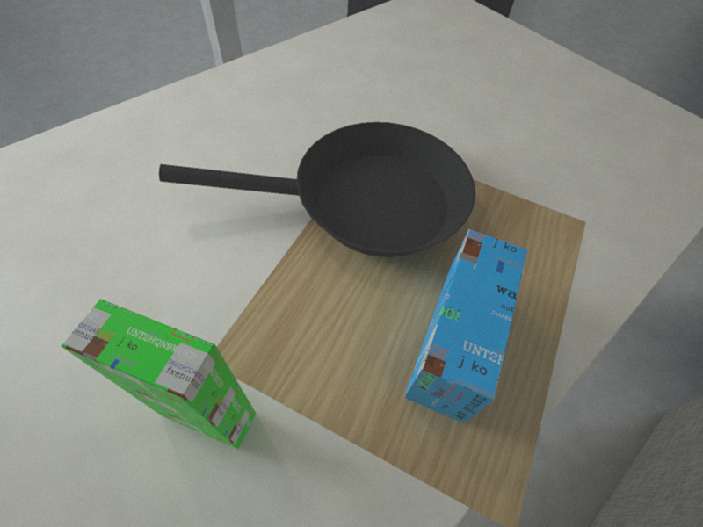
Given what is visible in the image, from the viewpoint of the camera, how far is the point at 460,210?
1.783 ft

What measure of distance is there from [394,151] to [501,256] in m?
0.274

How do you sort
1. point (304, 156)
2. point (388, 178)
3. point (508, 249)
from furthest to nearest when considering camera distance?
point (388, 178) > point (304, 156) > point (508, 249)

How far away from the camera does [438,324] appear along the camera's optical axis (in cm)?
37.7

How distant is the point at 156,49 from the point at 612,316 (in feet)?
7.546

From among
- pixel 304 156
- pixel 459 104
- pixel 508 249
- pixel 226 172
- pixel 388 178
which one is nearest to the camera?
pixel 508 249

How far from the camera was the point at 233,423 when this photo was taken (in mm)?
350

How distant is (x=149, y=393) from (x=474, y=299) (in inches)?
11.33

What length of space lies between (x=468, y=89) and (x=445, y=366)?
1.914 feet

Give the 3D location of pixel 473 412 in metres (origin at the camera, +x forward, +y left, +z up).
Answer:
(0.382, -0.115, -0.141)

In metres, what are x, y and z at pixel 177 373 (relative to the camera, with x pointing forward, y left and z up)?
(0.246, 0.106, -0.067)

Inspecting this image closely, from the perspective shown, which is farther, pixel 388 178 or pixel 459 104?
pixel 459 104

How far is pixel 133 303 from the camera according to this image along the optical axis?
473 millimetres

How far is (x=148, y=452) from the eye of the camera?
0.388 meters

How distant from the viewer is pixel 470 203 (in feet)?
1.739

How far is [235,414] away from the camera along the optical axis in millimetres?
348

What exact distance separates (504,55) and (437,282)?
57.4 centimetres

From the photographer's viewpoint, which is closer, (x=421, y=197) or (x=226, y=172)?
(x=226, y=172)

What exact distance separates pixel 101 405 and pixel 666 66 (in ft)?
9.596

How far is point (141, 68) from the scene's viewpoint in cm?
193.0

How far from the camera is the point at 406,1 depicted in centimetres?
92.0

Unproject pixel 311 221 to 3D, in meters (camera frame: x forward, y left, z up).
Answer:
(0.553, 0.055, 0.057)
